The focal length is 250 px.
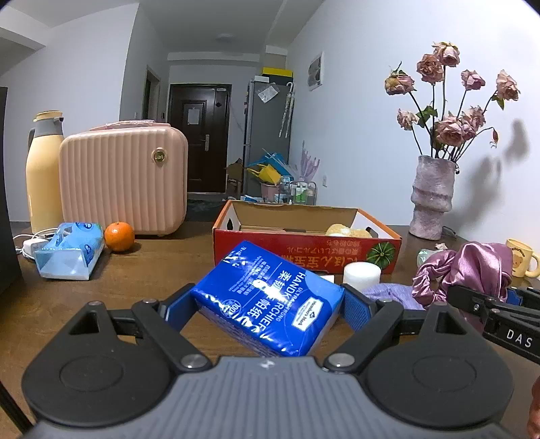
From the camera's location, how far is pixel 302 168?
2519mm

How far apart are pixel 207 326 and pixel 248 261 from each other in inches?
6.92

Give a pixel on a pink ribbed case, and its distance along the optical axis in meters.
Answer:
(125, 179), 0.451 meters

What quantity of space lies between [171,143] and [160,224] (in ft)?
0.553

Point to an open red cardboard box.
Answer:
[303, 248]

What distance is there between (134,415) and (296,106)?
10.208ft

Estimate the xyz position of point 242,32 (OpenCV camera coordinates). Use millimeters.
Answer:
(-386, -2863, 2941)

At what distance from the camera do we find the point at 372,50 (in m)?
1.154

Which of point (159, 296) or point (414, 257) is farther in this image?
point (414, 257)

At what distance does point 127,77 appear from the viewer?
210.1 cm

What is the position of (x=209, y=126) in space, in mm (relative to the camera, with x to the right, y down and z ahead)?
(-1104, -1849, 4391)

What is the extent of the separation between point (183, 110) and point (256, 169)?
2456mm

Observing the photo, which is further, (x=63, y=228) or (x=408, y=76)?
(x=408, y=76)

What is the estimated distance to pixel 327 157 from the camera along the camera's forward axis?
1.952 meters

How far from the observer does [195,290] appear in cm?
12.4

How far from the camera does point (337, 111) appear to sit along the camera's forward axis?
5.659 feet

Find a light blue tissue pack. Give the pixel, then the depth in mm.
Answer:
(71, 250), 296 mm

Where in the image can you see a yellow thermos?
(44, 169)

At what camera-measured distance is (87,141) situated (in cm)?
40.5

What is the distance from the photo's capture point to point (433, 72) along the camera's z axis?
41.1cm

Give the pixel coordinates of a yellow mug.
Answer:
(521, 258)

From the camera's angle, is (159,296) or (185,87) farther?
(185,87)
